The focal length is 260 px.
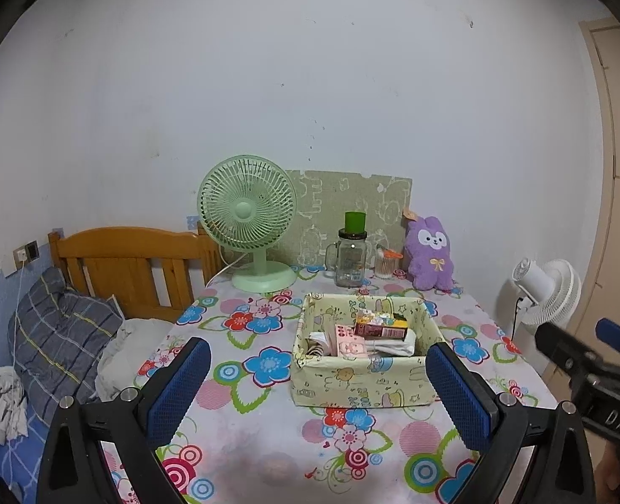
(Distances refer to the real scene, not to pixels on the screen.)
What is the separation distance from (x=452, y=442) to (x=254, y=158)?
57.5cm

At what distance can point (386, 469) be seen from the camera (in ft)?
0.67

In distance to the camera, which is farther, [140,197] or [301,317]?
[140,197]

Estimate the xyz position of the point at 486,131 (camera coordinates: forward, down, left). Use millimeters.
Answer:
(623, -396, -556)

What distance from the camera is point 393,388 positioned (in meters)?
0.28

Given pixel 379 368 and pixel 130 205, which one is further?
pixel 130 205

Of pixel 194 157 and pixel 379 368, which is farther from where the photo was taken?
pixel 194 157

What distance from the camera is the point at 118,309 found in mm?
782

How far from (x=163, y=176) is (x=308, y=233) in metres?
0.50

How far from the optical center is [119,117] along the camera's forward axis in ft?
2.07

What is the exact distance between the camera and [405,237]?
0.70 m

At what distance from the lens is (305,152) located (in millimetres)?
681

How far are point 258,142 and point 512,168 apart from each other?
831 mm

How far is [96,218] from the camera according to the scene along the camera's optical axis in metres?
0.74

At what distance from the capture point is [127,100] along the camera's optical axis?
2.001 feet

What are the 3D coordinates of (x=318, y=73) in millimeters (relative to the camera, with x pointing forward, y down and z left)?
(603, -503, -21)

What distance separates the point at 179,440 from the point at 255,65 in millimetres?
851

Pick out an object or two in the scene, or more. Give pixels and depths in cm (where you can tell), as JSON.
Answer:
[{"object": "fabric box", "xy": [365, 386], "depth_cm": 27.5}, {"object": "plaid pillow", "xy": [61, 338]}, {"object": "flowered counter", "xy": [268, 448], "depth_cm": 23.7}]
